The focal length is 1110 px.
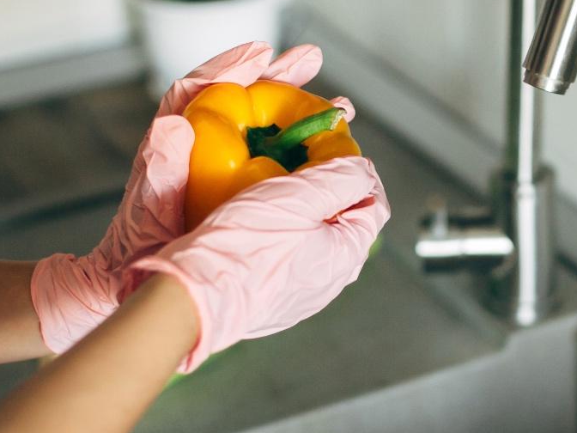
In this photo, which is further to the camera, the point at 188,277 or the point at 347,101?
the point at 347,101

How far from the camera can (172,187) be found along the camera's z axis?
0.72 m

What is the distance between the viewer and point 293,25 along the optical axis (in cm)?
150

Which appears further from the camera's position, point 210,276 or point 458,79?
point 458,79

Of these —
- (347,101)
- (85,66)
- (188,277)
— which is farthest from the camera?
(85,66)

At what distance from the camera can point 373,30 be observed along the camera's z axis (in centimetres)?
138

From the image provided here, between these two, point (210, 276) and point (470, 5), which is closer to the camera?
point (210, 276)

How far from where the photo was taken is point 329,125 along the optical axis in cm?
70

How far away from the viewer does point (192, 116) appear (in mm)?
721

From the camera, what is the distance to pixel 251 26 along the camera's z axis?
1.30m

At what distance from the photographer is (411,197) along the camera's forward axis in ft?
3.85

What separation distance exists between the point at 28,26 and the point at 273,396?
2.45 ft

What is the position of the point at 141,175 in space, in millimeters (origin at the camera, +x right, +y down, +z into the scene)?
(-97, -27, 735)

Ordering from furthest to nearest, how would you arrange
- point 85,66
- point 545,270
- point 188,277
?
point 85,66 → point 545,270 → point 188,277

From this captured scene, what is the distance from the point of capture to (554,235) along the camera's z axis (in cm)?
94

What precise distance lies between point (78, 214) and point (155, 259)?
2.08 ft

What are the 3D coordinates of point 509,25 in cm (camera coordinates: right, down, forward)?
(18, -15, 88)

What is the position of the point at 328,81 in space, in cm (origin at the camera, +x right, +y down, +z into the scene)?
(5, -17, 139)

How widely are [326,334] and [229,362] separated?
9 centimetres

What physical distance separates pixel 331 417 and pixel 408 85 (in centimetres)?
54

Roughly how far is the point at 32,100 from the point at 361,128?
0.43 metres

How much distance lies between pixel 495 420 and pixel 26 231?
0.54 metres

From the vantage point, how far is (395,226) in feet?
3.70
